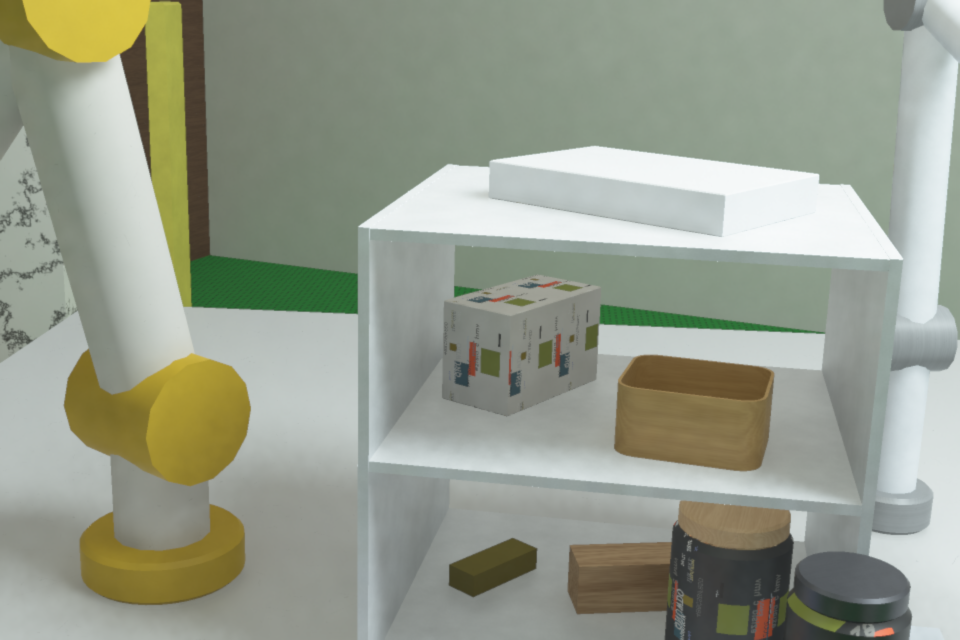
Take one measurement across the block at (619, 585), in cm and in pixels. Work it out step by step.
Actual span ≈ 5.3 cm
Edge pixels: (618, 543), (620, 612)
Apparent span = sqrt((620 - 618)^2 + (612 - 543)^2) = 69 px
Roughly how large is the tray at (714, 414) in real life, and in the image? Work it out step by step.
Actual span ≈ 10.0 cm
Edge pixels: (617, 404), (769, 420)
Apparent span = sqrt((769 - 617)^2 + (420 - 404)^2) = 153 px
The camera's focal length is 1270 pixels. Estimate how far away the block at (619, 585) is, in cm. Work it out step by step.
Depth = focal length * actual span / apparent span = 1270 * 5.3 / 69 = 97.6 cm
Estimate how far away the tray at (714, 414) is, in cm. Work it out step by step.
Depth = focal length * actual span / apparent span = 1270 * 10.0 / 153 = 83.0 cm
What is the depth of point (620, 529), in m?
1.11
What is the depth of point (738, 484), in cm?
81.2
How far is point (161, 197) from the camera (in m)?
2.13
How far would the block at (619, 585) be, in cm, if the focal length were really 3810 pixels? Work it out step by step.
Depth = focal length * actual span / apparent span = 3810 * 5.3 / 69 = 292.7 cm
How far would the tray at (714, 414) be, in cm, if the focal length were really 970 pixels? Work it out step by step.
Depth = focal length * actual span / apparent span = 970 * 10.0 / 153 = 63.4 cm
